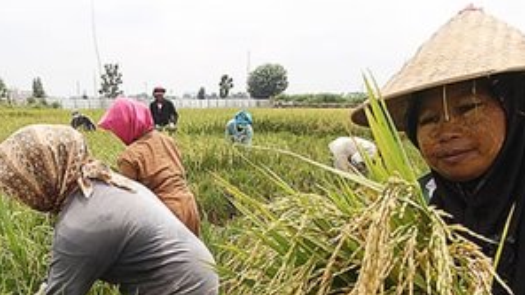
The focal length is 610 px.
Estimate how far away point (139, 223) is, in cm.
170.2
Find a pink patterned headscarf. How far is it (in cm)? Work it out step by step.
Pixel: (128, 119)
Opposite edges: (101, 118), (153, 121)
Size in pixels = sqrt((153 - 101)^2 + (121 - 118)^2) = 52 px
Actual size: about 23.8 cm
Depth = focal length * actual size / size in pixels = 610 * 23.8 / 52 = 279.2 cm
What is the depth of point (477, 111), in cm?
100.3
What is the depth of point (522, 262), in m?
1.004
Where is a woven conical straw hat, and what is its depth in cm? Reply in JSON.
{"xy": [488, 59], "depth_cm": 95.4}
